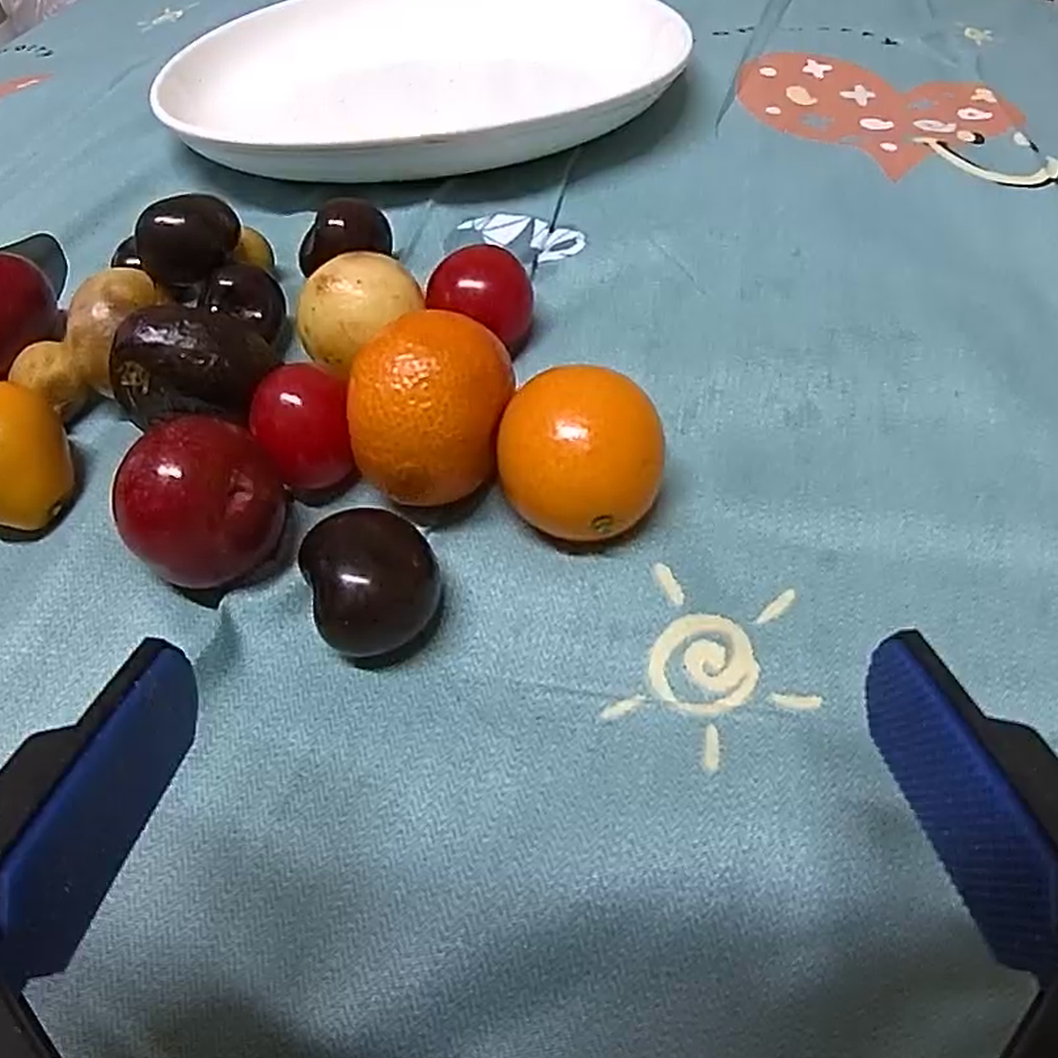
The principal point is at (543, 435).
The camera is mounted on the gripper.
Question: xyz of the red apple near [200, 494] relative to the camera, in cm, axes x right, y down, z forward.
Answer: (-7.1, 1.7, 15.9)

